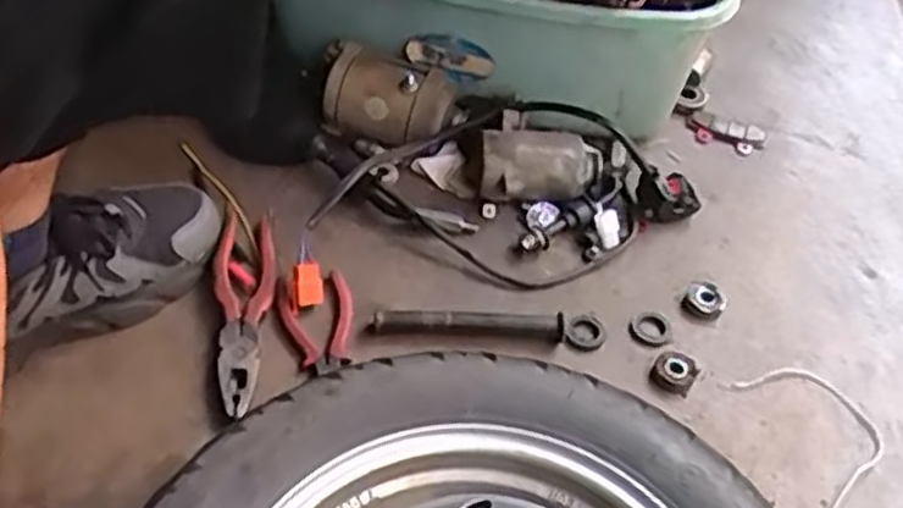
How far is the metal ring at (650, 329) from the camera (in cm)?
69.3
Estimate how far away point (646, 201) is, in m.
0.725
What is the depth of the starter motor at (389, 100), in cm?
79.0
